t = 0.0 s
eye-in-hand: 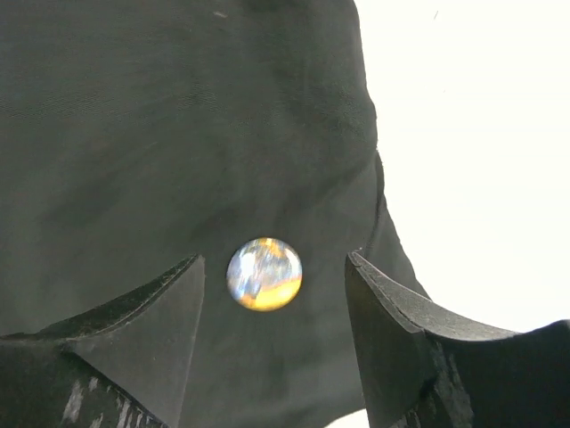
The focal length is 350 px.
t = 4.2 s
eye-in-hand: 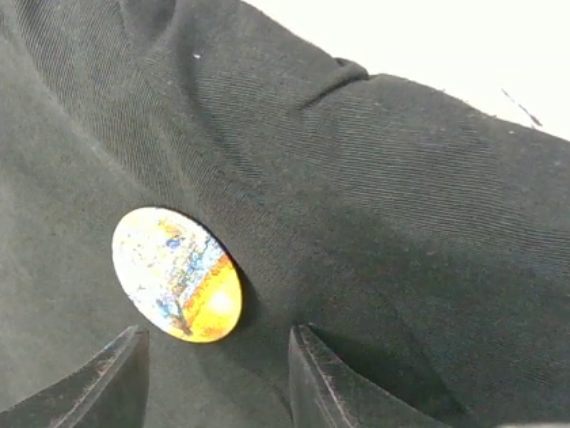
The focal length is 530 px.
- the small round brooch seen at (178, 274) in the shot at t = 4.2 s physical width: 4.7 cm
